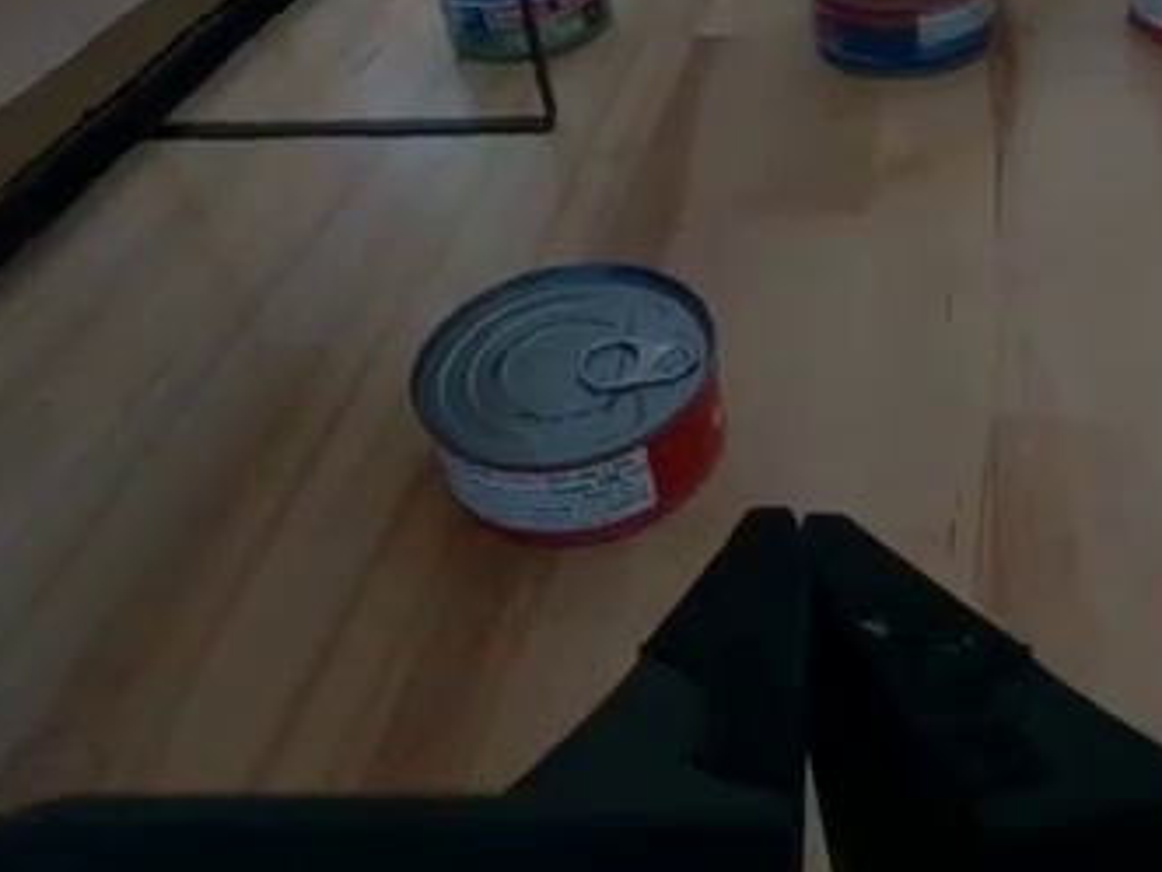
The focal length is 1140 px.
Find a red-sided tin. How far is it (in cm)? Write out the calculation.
Location: (572, 397)
Edges: (419, 415), (715, 390)
Span in pixels = √((715 − 419)² + (415 − 390)²) = 297 px
Actual span ≈ 7.9 cm
Distance = focal length × actual span ÷ span in pixels = 1140 × 7.9 ÷ 297 = 30.3 cm
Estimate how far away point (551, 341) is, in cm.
32.3
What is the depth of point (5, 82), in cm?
21.7
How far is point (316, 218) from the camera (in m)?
0.449
